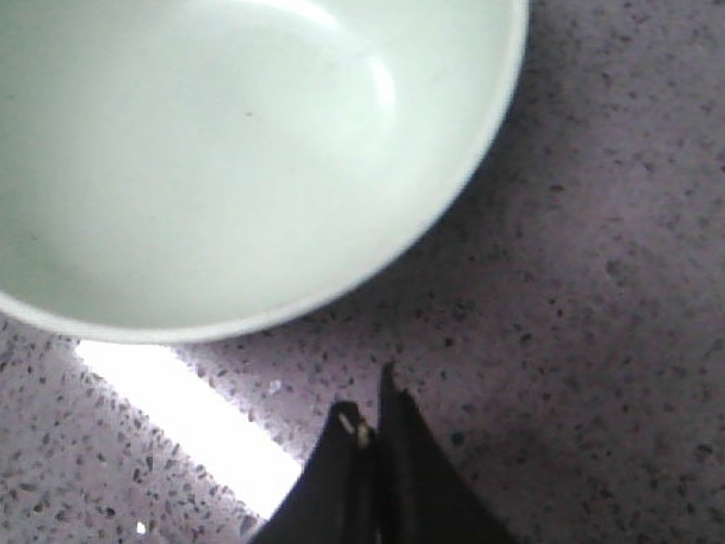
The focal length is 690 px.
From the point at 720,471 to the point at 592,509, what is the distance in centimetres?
3.0

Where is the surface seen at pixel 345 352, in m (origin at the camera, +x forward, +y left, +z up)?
(0.172, 0.004, -0.020)

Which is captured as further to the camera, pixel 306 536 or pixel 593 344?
pixel 593 344

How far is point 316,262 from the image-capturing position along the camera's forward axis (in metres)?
0.162

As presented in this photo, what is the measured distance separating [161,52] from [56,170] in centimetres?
4.3

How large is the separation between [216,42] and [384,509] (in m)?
0.136

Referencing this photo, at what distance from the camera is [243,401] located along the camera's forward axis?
17.2 cm

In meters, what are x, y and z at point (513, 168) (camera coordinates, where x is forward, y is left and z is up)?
(0.179, -0.039, 0.027)

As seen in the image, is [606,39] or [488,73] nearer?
[488,73]

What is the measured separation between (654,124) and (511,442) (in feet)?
0.293

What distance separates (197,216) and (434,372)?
7.1cm

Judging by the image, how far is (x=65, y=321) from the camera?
0.118m

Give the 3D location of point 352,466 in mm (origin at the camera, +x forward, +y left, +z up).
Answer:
(90, 1, -25)

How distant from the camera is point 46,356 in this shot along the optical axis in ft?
0.585

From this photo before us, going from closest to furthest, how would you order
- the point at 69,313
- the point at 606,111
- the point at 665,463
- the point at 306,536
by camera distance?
the point at 306,536 → the point at 69,313 → the point at 665,463 → the point at 606,111

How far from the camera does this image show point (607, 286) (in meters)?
0.171

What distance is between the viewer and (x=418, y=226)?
118 millimetres

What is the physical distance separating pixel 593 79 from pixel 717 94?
0.031m

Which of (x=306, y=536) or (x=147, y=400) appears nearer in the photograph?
(x=306, y=536)

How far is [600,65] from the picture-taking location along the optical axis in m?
0.184

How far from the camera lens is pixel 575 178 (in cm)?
17.8

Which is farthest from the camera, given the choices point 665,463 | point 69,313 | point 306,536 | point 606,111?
point 606,111

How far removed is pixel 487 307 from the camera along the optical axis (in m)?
0.172
